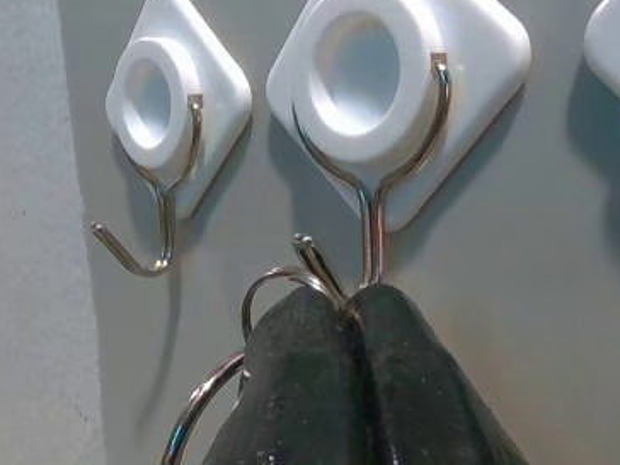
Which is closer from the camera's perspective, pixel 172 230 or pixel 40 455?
pixel 172 230

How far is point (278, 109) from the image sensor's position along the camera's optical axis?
133 mm

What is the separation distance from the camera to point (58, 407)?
0.235m

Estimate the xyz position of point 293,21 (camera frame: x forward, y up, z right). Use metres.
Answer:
(0.134, 0.040, -0.003)

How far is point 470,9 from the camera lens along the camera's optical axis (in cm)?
10.5

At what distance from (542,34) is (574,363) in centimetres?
4.8

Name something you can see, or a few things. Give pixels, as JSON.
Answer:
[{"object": "silver key ring", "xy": [198, 421]}]

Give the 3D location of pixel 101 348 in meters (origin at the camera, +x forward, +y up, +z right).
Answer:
(0.208, -0.035, -0.064)

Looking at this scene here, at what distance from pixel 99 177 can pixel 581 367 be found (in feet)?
0.447

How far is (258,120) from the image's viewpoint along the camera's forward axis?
0.145 meters

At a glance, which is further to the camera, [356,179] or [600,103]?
[356,179]

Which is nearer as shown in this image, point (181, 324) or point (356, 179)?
point (356, 179)

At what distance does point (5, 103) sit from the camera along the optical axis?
224mm

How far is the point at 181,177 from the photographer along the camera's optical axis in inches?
6.08

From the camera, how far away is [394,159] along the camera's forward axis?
0.366ft

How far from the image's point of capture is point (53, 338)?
228 millimetres

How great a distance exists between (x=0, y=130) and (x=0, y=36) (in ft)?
0.098

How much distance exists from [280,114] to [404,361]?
6.8cm
